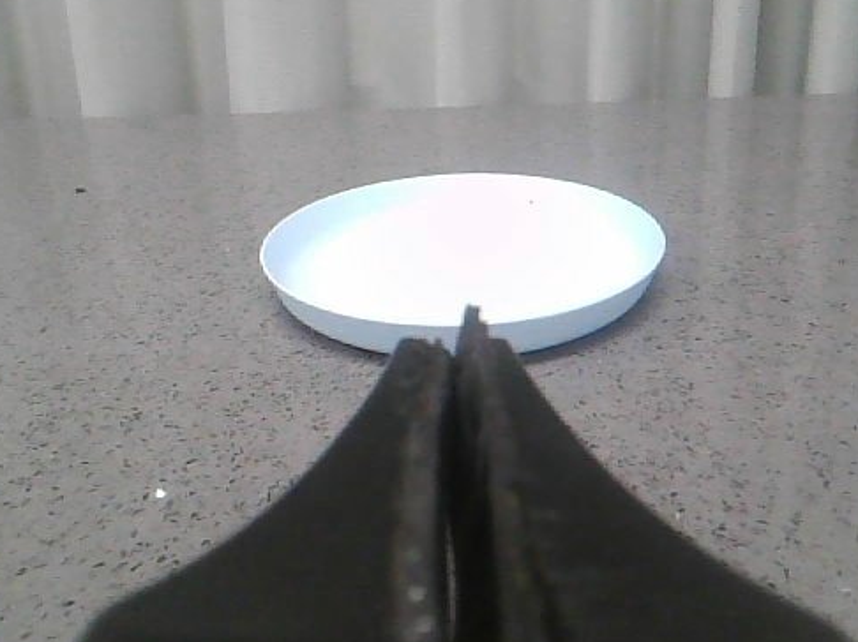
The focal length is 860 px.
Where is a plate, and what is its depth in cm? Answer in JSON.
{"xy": [378, 263], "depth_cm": 42.8}
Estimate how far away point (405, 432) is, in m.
0.09
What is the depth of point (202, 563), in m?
0.07
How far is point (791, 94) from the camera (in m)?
0.75
